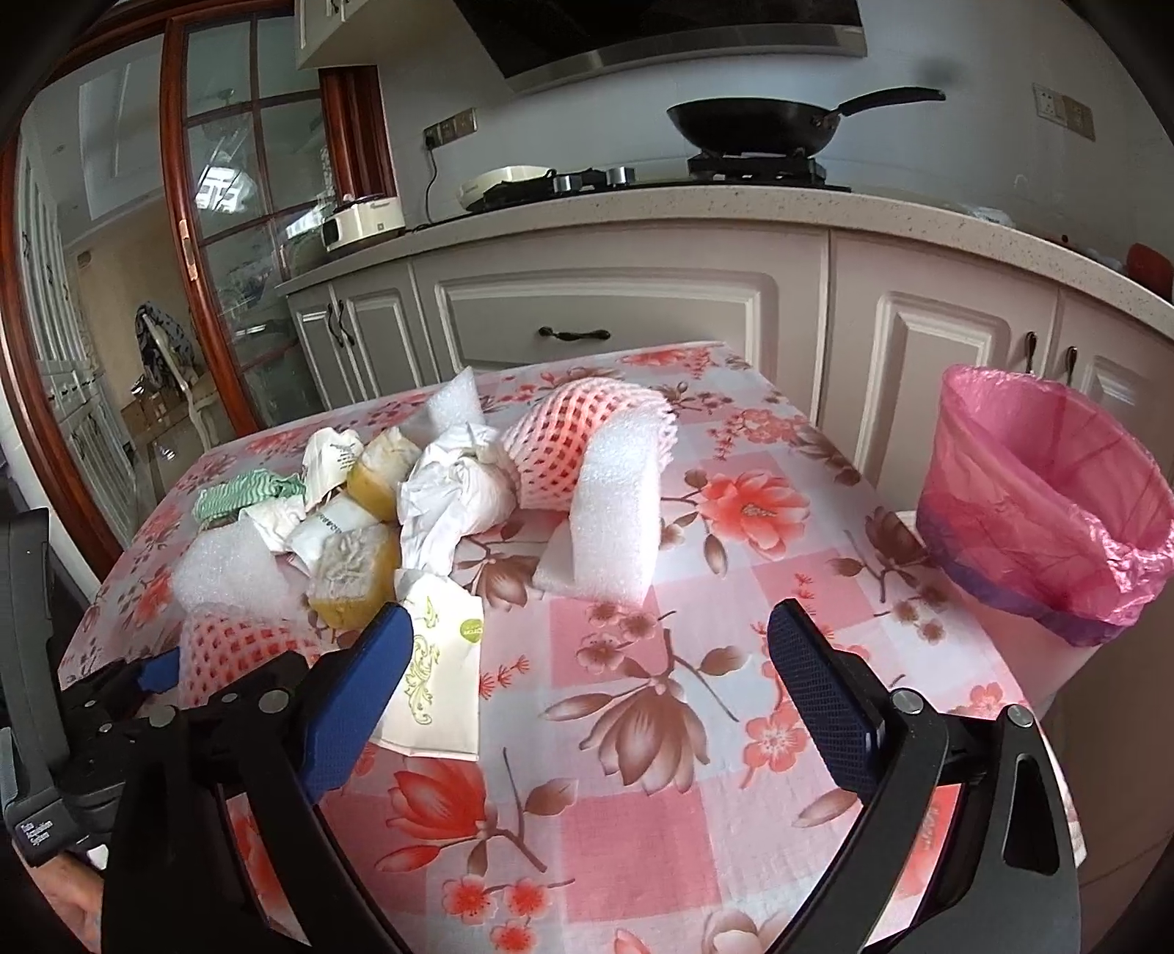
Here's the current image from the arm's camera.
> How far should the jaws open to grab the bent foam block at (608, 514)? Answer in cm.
4.3 cm.
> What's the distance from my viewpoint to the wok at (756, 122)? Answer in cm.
48.4 cm.
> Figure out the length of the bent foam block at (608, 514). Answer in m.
0.102 m.
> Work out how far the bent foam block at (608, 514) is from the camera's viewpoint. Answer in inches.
7.8 in.
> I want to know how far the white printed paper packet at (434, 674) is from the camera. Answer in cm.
17.2 cm.
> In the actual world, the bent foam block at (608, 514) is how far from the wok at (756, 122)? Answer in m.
0.672 m.
